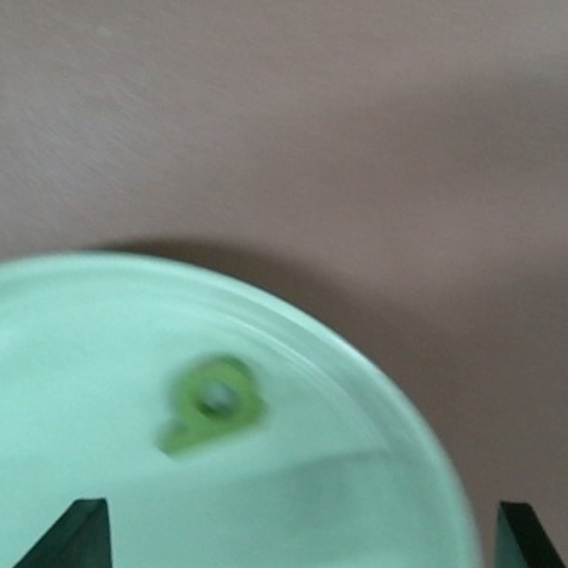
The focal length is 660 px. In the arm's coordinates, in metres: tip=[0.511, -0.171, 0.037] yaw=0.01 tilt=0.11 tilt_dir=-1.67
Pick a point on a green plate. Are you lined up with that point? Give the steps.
Green plate: pixel (7, 397)
Spot straight below the gripper: (311, 466)
Error right in the picture ≈ -0.093 m
Error up in the picture ≈ 0.023 m
Picture right, in the arm's axes = (cos(yaw), sin(yaw)) = (cos(0.01), sin(0.01)) = (1.000, 0.010)
Picture up, in the arm's axes = (-sin(yaw), cos(yaw)) = (-0.010, 1.000)
Move = error right · picture right + error up · picture up = -0.093 · (1.000, 0.010) + 0.023 · (-0.010, 1.000) = (-0.093, 0.022) m
New position = tip + move = (0.511, -0.171) + (-0.093, 0.022) = (0.418, -0.149) m
Length of the move = √((-0.093)² + 0.022²) = 0.096 m
Lined up (within 0.02 m)? 0.096 ≥ 0.02, so no
